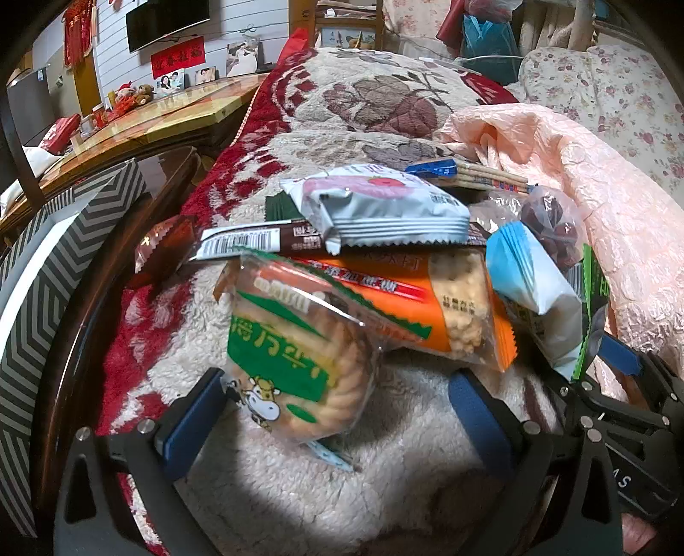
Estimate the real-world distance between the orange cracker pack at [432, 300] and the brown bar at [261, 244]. 65 mm
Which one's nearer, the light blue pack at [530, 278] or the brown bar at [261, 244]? the light blue pack
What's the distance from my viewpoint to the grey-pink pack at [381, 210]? 79 mm
